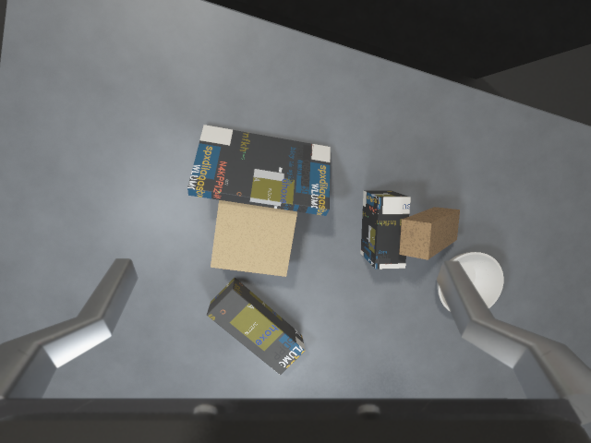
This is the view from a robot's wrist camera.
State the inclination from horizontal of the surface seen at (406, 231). 45°.
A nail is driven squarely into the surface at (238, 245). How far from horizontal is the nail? 90°.
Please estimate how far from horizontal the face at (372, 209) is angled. 90°.
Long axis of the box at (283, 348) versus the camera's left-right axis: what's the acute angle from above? 45°.
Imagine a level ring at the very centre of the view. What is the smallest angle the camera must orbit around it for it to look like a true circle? 13°.
